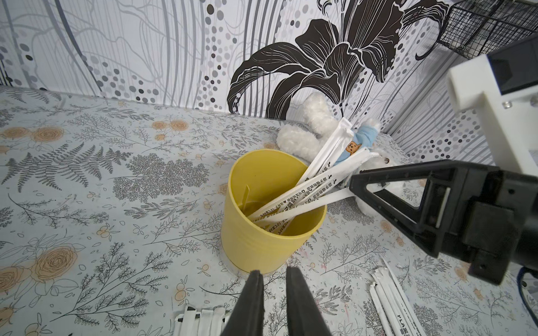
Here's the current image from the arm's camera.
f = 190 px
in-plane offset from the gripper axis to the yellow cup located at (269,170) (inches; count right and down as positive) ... [-0.1, 1.4]
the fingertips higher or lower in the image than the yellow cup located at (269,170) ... lower
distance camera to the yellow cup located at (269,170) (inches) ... 10.6
